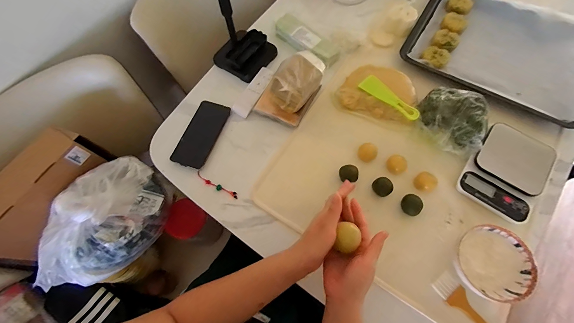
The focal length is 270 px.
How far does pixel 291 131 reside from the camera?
592 mm

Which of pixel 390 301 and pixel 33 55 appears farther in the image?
pixel 33 55

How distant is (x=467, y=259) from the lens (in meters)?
0.450

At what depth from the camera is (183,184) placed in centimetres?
54.7

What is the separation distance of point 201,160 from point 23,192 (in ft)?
1.059

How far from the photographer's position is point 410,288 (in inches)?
18.65

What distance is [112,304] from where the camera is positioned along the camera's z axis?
0.641 m

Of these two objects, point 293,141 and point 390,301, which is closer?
point 390,301

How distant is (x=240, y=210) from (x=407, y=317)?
0.352m

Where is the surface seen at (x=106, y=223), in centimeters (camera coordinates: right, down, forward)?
(-34.9, 11.9, 52.1)

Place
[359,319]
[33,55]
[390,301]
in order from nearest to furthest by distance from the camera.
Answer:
[359,319] < [390,301] < [33,55]

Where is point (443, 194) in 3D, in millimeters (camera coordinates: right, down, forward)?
(304, 64, 522)

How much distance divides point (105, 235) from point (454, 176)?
2.260ft

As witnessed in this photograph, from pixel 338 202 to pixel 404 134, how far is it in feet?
0.887

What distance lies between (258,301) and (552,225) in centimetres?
142.7

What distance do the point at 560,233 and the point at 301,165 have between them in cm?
134.3

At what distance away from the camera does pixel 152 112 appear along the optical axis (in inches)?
29.91

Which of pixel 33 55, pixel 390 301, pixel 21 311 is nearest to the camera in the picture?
pixel 390 301

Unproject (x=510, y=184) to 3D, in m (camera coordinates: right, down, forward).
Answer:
(0.421, 0.044, 0.506)

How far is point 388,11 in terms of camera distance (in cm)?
68.3

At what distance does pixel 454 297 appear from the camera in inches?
17.87

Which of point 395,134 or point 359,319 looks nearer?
point 359,319

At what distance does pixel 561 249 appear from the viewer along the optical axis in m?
1.144
